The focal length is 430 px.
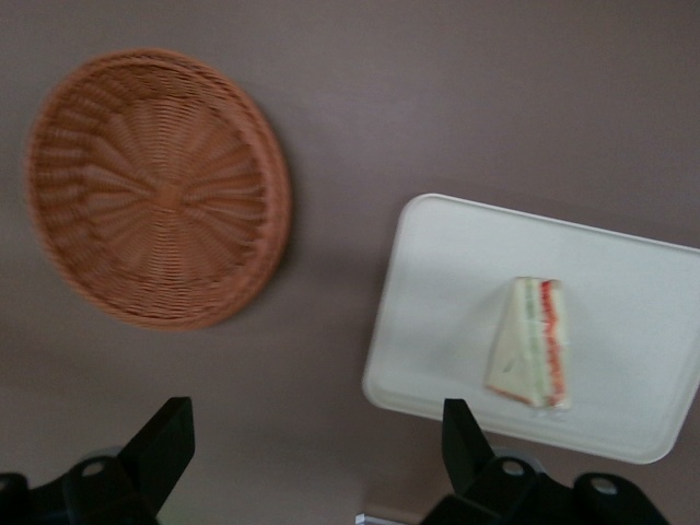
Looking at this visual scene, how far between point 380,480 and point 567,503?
507 mm

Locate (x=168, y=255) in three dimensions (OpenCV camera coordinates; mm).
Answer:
(-218, -15, 500)

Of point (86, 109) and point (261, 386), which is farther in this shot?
point (261, 386)

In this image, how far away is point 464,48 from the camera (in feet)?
1.453

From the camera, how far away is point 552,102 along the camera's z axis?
17.55 inches

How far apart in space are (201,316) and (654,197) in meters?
0.510

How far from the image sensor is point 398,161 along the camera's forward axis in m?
0.470

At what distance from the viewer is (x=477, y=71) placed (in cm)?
44.6

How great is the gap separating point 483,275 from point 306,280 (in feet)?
0.676

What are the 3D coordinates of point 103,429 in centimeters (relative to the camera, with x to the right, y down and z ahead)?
(-33.8, 21.8, 57.0)

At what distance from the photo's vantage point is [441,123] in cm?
45.9

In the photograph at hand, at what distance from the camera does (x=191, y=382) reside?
1.788 ft

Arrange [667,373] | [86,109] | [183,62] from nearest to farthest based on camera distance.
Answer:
[183,62], [86,109], [667,373]

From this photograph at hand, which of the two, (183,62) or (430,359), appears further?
(430,359)

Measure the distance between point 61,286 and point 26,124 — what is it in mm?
196

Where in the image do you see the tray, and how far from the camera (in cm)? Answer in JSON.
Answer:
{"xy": [459, 295], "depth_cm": 49.3}

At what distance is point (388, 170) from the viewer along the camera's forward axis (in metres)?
0.473

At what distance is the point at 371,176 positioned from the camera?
47.6 centimetres
